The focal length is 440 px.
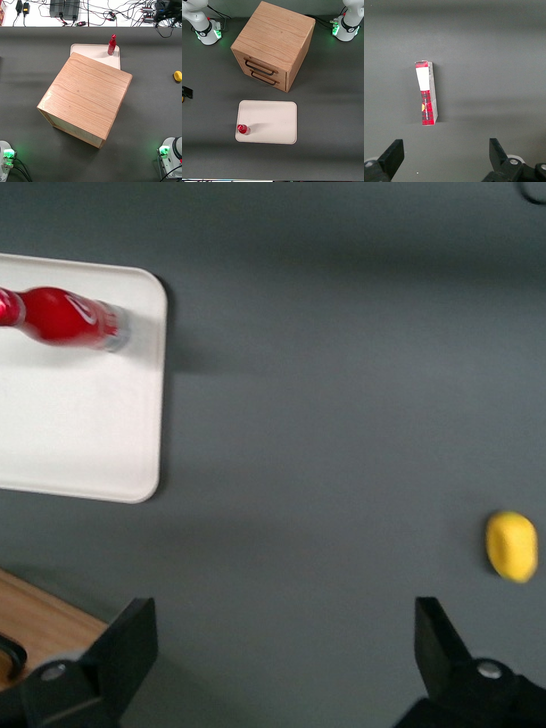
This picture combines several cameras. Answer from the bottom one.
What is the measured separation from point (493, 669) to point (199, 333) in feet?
1.54

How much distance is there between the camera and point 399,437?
50.6 cm

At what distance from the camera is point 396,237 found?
1.535 feet

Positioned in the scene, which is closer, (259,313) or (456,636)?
(456,636)

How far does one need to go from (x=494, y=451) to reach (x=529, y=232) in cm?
24.4

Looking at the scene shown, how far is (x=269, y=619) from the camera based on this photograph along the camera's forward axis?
559 millimetres

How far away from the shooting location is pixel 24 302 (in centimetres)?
36.1

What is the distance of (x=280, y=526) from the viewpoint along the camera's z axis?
0.54 m

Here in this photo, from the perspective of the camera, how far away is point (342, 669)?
564mm

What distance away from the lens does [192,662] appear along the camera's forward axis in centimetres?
57.8

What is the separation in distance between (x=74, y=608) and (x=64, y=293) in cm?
37.4

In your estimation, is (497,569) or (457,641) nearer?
(457,641)

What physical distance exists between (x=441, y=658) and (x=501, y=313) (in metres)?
0.48

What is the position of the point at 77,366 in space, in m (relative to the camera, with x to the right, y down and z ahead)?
(-0.222, -0.101, 0.519)

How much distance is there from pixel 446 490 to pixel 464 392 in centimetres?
11.9

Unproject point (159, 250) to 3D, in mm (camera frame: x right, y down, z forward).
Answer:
(-124, -224, 490)

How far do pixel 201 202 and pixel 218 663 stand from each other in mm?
555

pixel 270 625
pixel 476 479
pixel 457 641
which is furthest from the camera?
pixel 270 625

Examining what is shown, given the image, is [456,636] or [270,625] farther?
[270,625]

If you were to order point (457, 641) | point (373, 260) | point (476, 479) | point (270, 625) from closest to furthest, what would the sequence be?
1. point (457, 641)
2. point (373, 260)
3. point (476, 479)
4. point (270, 625)

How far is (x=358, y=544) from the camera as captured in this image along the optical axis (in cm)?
53.2

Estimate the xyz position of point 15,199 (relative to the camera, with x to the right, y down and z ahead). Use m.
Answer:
(-0.276, -0.275, 0.492)

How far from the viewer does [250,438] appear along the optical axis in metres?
0.52
